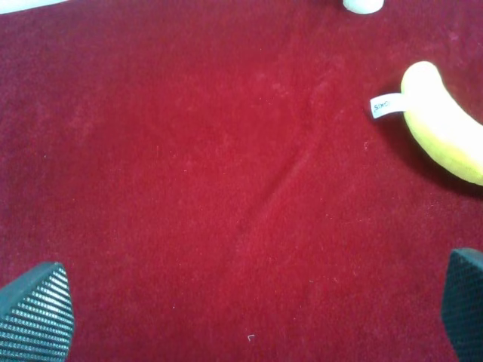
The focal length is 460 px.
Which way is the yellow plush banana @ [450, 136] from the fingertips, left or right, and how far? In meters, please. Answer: I'd say 0.187 meters right.
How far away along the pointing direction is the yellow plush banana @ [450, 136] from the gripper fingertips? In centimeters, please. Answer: Close to 30.1 centimeters.
